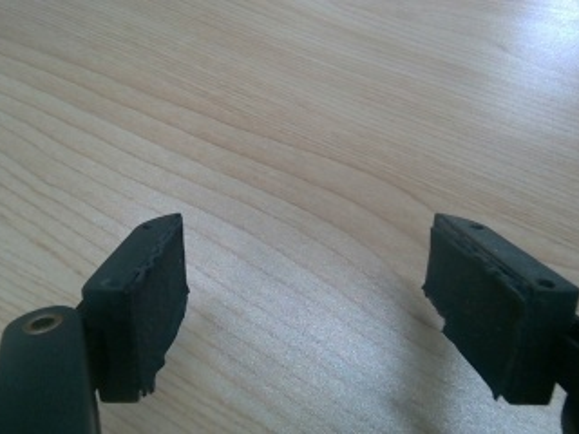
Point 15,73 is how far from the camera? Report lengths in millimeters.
Approximately 184 mm.
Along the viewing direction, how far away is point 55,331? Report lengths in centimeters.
Approximately 5.9 cm.
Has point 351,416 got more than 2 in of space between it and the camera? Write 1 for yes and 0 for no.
1
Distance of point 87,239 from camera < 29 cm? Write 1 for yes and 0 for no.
1
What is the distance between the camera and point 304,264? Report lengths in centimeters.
Approximately 12.8 cm.
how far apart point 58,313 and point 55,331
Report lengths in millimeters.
Approximately 5 mm.
